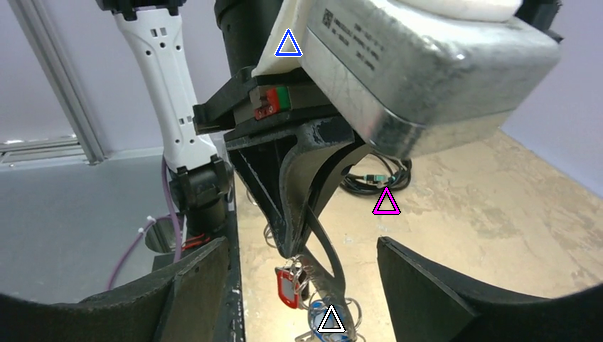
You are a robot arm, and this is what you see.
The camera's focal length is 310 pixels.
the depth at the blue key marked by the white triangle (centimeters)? Approximately 20 centimeters.
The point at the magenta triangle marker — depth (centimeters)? It's 60 centimeters away.
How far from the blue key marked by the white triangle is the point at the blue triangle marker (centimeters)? The distance is about 17 centimeters.
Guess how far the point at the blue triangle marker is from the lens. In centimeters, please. Estimated at 8 centimeters.
